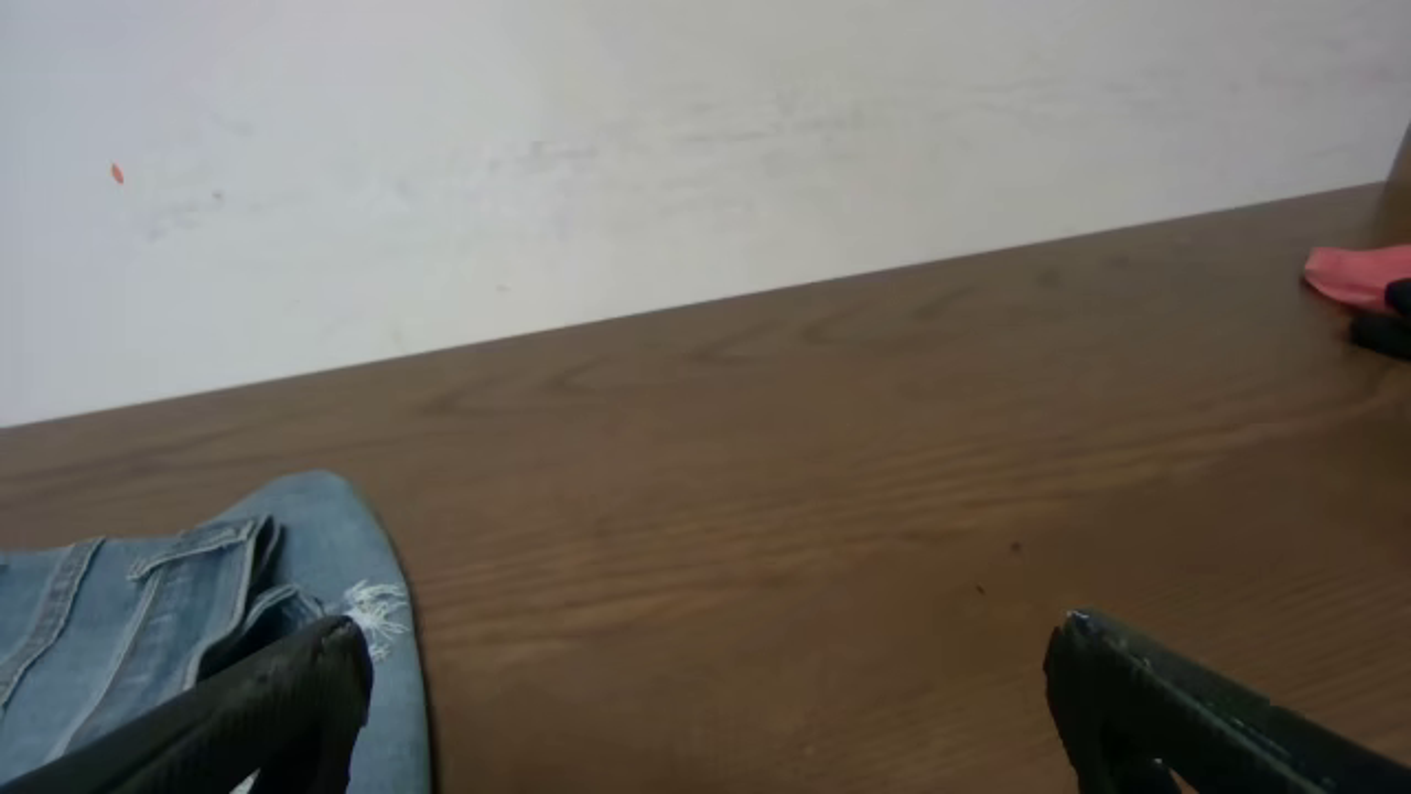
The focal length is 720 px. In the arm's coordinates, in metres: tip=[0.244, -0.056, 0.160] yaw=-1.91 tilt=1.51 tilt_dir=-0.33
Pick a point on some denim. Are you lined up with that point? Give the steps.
Denim: at (135, 614)
Spot straight below the gripper: below the picture
Error right in the picture ≈ -0.231 m
Error up in the picture ≈ 0.133 m
Picture right, in the arm's axes = (cos(yaw), sin(yaw)) = (cos(-1.91), sin(-1.91)) = (-0.333, -0.943)
Picture up, in the arm's axes = (-sin(yaw), cos(yaw)) = (0.943, -0.333)
Move = error right × picture right + error up × picture up = -0.231 × (-0.333, -0.943) + 0.133 × (0.943, -0.333) = (0.202, 0.174) m
New position = tip + move = (0.244, -0.056) + (0.202, 0.174) = (0.446, 0.118) m
Length of the move = √(0.202² + 0.174²) = 0.267 m
Lined up (within 0.02 m)? 0.267 ≥ 0.02, so no
